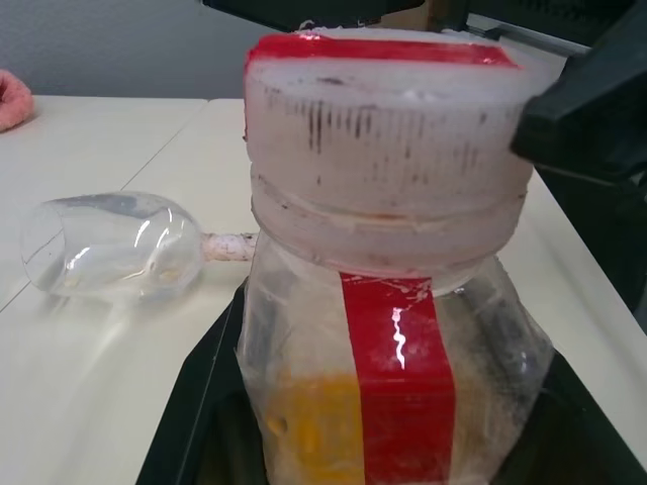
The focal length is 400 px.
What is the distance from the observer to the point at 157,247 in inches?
9.93

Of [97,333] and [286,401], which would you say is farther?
[97,333]

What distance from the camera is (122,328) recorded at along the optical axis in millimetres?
244

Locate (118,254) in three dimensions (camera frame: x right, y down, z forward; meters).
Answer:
(-0.128, 0.005, 0.252)

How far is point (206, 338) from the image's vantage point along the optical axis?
69 mm

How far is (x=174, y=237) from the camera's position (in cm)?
25.2

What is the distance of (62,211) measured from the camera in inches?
9.92

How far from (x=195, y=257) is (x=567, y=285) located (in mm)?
251

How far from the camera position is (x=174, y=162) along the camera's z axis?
0.44 m

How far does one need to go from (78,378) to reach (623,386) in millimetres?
294

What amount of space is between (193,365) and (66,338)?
22.2 cm

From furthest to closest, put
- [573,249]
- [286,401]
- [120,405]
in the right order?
[573,249], [120,405], [286,401]

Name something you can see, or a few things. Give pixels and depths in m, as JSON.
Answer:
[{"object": "bottle", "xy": [389, 304], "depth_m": 0.058}]

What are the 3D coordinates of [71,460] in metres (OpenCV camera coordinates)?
(-0.115, 0.098, 0.183)

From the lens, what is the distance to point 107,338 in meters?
0.24

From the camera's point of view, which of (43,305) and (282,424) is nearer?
(282,424)

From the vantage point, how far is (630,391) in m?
0.21

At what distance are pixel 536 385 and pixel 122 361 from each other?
0.735ft
